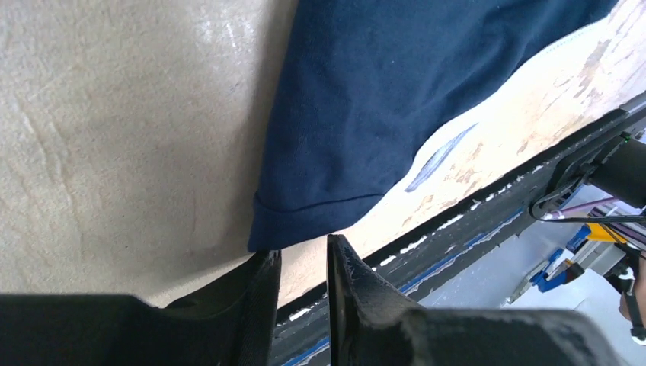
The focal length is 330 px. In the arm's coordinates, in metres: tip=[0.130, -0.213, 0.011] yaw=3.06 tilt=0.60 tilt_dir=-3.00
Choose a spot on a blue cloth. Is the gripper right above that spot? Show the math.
Blue cloth: at (395, 62)
Going straight down, the gripper lands at: (310, 241)
Error right in the image ≈ 0.034 m
Error up in the image ≈ 0.075 m
Image right, in the arm's axes = (cos(yaw), sin(yaw)) = (cos(3.06), sin(3.06)) = (-0.997, 0.082)
Image up, in the arm's axes = (-sin(yaw), cos(yaw)) = (-0.082, -0.997)
Move = error right × image right + error up × image up = 0.034 × (-0.997, 0.082) + 0.075 × (-0.082, -0.997) = (-0.040, -0.072) m
New position = tip + move = (0.130, -0.213) + (-0.040, -0.072) = (0.090, -0.285) m
Length of the move = √((-0.040)² + (-0.072)²) = 0.082 m
Lined up (within 0.02 m)? 0.082 ≥ 0.02, so no
